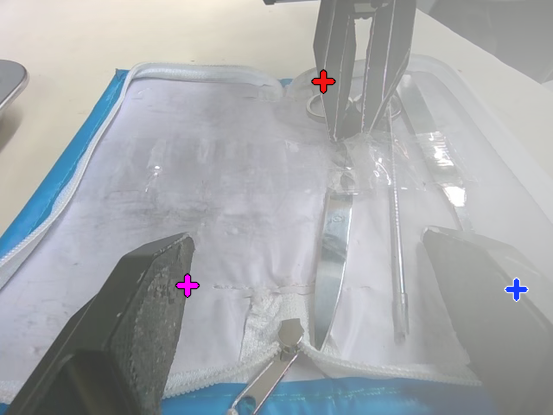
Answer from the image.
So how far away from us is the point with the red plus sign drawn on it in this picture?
about 134 millimetres
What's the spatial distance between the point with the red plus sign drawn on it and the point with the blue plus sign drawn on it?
about 101 millimetres
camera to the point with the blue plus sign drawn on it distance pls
about 61 millimetres
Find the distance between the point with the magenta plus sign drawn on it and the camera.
about 95 millimetres
